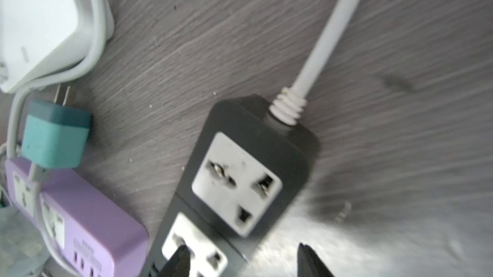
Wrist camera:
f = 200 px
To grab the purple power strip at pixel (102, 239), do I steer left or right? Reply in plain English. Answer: The purple power strip at pixel (102, 239) is positioned to the gripper's left.
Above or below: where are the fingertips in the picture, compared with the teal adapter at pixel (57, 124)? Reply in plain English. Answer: The fingertips appear below the teal adapter at pixel (57, 124) in the picture.
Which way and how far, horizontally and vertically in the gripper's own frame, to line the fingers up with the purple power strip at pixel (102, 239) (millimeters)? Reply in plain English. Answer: The alignment correction needed for the purple power strip at pixel (102, 239) in the end effector's frame is 111 mm to the left and 45 mm down.
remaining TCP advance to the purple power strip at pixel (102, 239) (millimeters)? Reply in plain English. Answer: Projected onto the approach axis, the distance from the fingertips to the purple power strip at pixel (102, 239) comes to 43 mm.
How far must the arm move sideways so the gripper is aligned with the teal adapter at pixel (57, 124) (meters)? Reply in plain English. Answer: The lateral move that lines the hand up with the teal adapter at pixel (57, 124) is 0.142 m to the left.
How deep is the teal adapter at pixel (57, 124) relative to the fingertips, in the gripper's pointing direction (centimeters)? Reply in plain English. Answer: For the fingertips to be even with the teal adapter at pixel (57, 124), the arm must advance 7.6 cm.
